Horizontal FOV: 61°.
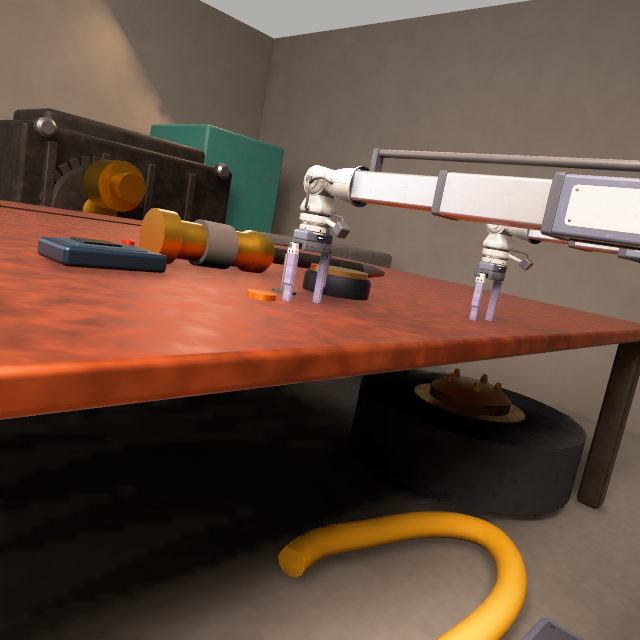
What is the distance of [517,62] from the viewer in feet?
14.027

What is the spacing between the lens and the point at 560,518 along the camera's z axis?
90.77 inches

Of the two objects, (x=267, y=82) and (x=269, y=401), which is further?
(x=267, y=82)

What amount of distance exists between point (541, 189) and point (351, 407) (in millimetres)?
2600

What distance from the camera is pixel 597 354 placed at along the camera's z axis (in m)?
3.888

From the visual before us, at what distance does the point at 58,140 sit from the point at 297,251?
311.4 cm

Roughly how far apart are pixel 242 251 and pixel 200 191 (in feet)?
10.157

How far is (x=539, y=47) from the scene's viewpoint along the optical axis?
416.1 cm

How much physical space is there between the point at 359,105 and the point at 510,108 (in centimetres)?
157.1

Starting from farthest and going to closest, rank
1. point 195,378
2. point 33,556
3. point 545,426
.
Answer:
point 545,426 → point 33,556 → point 195,378

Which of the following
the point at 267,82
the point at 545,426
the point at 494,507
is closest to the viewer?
the point at 494,507

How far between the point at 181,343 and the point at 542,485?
1955 mm

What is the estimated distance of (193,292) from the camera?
1.029m

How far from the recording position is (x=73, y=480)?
191.7 centimetres

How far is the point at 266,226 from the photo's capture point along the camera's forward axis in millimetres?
5297

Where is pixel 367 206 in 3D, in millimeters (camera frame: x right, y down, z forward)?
(458, -1094, 5270)

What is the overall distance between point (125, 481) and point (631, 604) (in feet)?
5.771

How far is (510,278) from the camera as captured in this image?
4.316 m

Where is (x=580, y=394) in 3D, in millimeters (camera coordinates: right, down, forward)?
(1889, 540, 3965)

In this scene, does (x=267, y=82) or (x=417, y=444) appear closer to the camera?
(x=417, y=444)

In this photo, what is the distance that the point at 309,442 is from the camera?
263.4 cm

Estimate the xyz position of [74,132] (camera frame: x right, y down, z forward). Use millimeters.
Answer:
(-1622, -1239, 3612)

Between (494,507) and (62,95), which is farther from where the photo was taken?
(62,95)
